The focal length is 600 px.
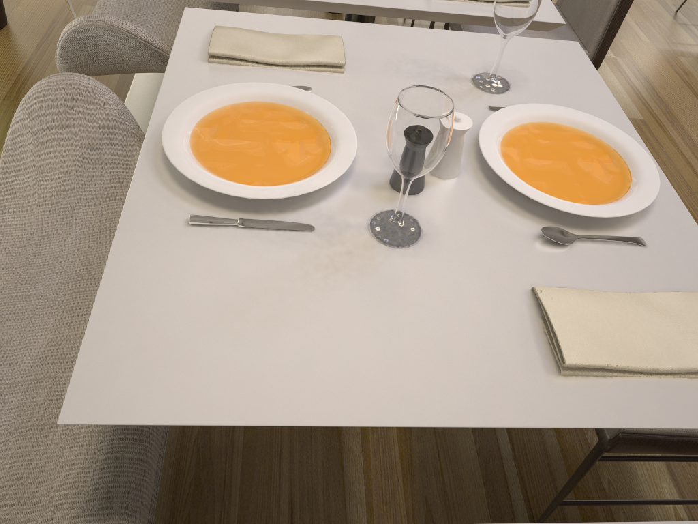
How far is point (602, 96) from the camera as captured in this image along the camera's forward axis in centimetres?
130

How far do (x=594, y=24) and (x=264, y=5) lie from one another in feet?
4.06

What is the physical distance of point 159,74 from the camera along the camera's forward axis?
249 cm

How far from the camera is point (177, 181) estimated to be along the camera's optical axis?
949 millimetres

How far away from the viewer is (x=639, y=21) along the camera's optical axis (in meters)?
3.51

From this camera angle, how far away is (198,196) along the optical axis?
93 cm

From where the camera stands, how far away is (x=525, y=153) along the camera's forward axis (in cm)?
108

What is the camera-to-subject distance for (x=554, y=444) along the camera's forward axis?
1.54 m

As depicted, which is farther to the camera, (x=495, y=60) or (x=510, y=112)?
(x=495, y=60)

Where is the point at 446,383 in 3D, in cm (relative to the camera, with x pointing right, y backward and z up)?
(12, -75, -18)

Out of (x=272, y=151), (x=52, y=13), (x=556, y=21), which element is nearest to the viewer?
(x=272, y=151)

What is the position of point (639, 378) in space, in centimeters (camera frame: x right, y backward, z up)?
(38, -79, -18)

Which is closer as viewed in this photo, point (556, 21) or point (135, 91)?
point (556, 21)

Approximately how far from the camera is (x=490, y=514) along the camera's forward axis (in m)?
1.40

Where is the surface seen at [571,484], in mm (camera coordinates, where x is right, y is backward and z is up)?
(454, -1232, -504)

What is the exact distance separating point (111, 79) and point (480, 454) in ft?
6.56

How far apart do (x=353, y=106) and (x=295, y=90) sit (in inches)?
4.6

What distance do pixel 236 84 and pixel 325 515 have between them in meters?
0.95

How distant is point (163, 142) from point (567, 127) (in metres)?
0.74

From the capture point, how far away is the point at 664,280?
920mm

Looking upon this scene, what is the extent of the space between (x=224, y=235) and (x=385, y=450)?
0.84 m

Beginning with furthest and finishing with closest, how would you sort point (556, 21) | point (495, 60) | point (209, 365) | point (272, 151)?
point (556, 21) → point (495, 60) → point (272, 151) → point (209, 365)
